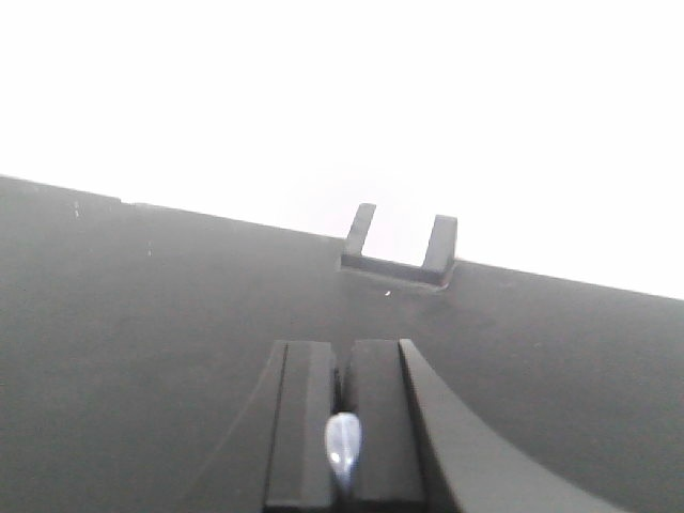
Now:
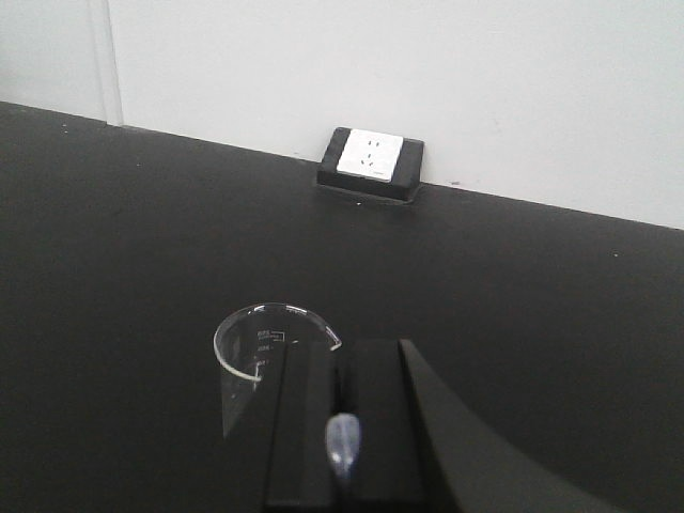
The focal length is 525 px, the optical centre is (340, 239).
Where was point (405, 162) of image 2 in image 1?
[438, 243]
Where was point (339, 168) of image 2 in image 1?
[365, 252]
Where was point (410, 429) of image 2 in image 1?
on the gripper
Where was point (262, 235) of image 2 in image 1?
hidden
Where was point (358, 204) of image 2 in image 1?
[388, 294]
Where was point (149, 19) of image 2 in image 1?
[159, 97]
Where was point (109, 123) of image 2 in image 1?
[123, 201]
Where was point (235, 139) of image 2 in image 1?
[253, 215]
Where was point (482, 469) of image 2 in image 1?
on the gripper
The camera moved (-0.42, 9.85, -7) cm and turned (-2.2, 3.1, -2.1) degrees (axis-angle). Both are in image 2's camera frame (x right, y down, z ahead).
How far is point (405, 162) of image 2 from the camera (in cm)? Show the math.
Same point in image 1: (438, 243)
Lens distortion: small
Corrected for the turn = (438, 243) rotated by (2.2, -3.1, 2.1) degrees = (409, 226)
Parallax in y = 226 - 162 = 64 px
Pixels from centre = 226 - 239 = -13 px
Depth = (focal length * move down - pixels from centre * move ahead) / parallax = (525 * 9.85 - (-13) * (-7)) / 64 = (5171.25 - 91) / 64 = 5080.25 / 64 = 79.4 cm
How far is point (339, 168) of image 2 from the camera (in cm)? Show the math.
Same point in image 1: (365, 252)
Lens distortion: small
Corrected for the turn = (365, 252) rotated by (2.2, -3.1, 2.1) degrees = (336, 232)
Parallax in y = 232 - 168 = 64 px
Pixels from centre = 232 - 239 = -7 px
Depth = (focal length * move down - pixels from centre * move ahead) / parallax = (525 * 9.85 - (-7) * (-7)) / 64 = (5171.25 - 49) / 64 = 5122.25 / 64 = 80.0 cm
